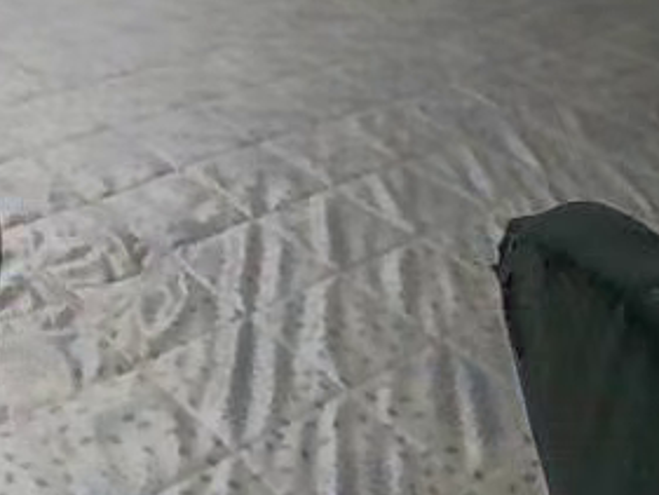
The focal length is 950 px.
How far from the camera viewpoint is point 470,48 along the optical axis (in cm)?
120.3

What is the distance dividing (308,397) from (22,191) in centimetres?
32.3

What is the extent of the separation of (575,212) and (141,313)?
24.05 inches

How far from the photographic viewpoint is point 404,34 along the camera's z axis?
121.3 centimetres

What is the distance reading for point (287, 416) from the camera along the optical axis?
2.071 ft

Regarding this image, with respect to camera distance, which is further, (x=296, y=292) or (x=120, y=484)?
(x=296, y=292)

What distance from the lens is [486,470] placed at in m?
0.626

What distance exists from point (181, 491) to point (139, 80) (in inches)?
21.85

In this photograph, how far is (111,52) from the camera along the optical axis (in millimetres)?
1053

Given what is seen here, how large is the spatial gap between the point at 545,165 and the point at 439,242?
201 mm

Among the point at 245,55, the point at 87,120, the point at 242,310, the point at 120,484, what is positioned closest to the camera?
the point at 120,484

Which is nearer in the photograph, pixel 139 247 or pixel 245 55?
pixel 139 247

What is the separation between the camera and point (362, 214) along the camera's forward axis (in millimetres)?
849

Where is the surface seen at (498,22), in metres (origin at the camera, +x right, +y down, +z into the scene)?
(0.215, -0.294, 1.286)

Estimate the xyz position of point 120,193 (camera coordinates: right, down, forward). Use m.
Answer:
(-0.181, -0.046, 0.816)

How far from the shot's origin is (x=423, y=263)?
800 millimetres

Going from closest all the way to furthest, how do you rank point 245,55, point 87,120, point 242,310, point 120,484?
1. point 120,484
2. point 242,310
3. point 87,120
4. point 245,55

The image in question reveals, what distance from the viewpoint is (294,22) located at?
3.926 feet

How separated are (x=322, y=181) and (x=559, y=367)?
0.792 meters

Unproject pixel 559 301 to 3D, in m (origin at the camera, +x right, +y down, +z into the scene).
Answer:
(0.021, 0.005, 0.096)

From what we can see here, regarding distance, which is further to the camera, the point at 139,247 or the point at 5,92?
the point at 5,92

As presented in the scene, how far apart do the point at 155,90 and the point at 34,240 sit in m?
0.299

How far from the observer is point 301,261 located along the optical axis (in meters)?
0.775
